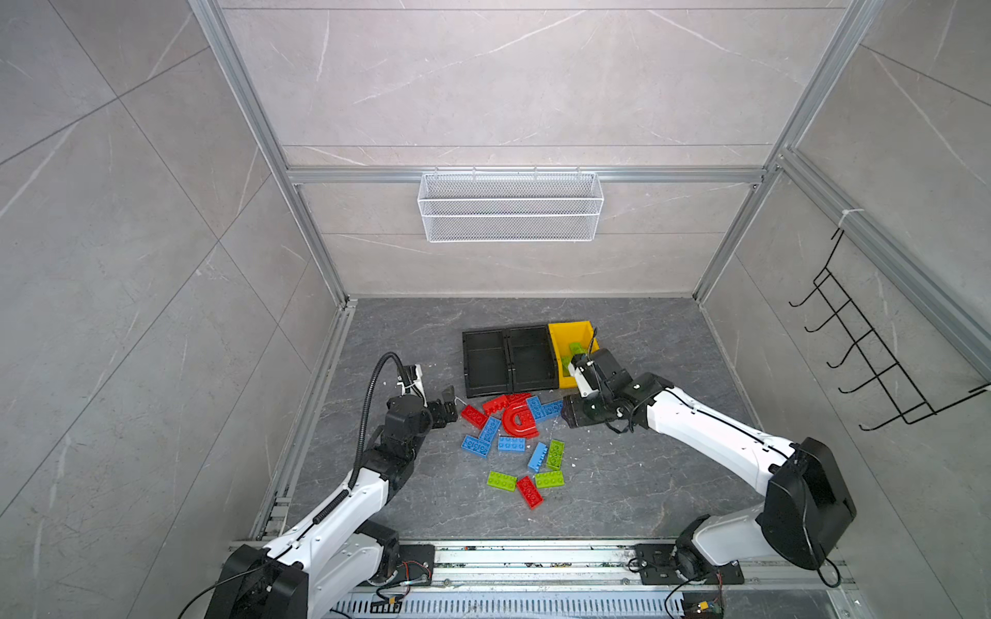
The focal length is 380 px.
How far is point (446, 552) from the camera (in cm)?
77.8
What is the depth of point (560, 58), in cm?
75.9
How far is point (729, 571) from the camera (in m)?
0.741
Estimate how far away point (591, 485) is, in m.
0.857
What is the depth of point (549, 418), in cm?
96.2
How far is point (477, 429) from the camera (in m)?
0.929
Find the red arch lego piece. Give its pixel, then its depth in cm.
(519, 420), 94.6 cm
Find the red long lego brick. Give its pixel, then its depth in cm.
(498, 405), 95.9 cm
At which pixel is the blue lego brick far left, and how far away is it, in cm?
(474, 444), 89.8 cm
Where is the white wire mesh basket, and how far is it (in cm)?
(451, 211), 90.3 cm
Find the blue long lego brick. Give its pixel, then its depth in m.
(489, 430), 0.919 m
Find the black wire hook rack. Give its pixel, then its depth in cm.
(912, 406), 59.1 cm
